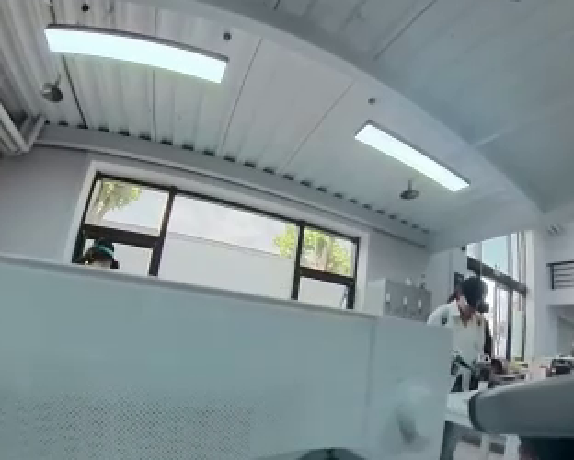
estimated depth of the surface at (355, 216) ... 368 cm.
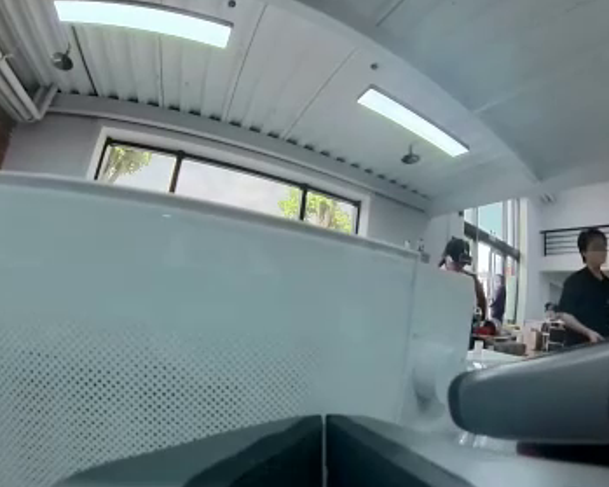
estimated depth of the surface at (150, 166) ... 281 cm.
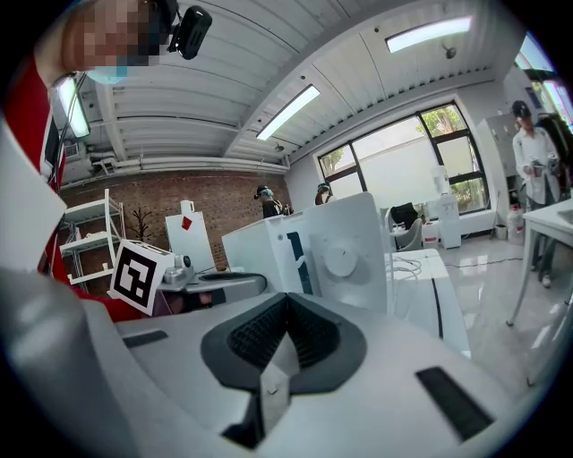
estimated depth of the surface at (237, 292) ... 15 cm.
